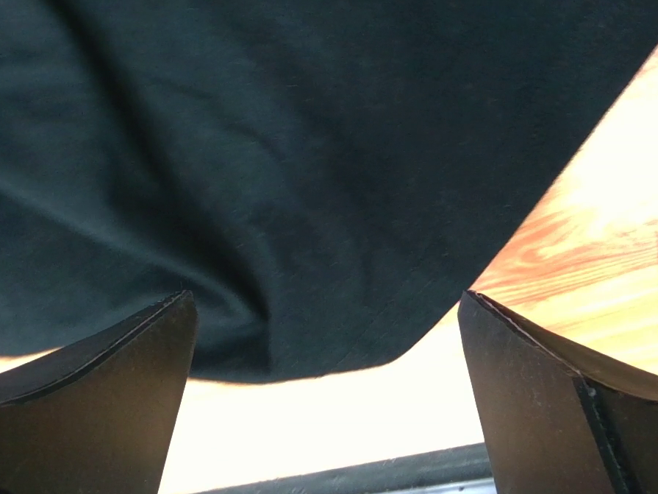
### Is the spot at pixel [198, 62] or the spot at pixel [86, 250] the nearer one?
spot at pixel [198, 62]

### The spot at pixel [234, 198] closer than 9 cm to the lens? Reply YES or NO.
NO

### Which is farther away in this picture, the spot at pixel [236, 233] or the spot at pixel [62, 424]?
spot at pixel [236, 233]

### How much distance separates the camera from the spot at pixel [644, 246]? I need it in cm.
15.5

